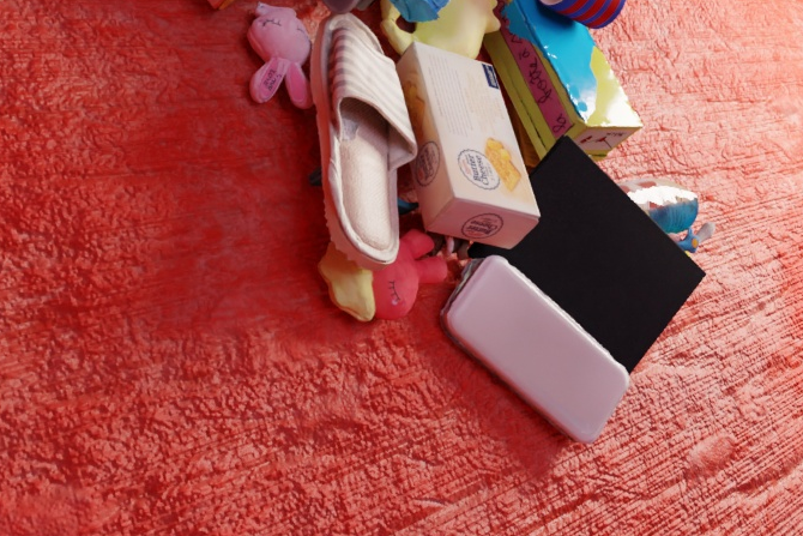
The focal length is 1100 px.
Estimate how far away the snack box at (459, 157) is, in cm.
109.7
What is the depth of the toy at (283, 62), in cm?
102.6
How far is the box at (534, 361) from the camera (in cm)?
108.4
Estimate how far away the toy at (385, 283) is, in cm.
100.1
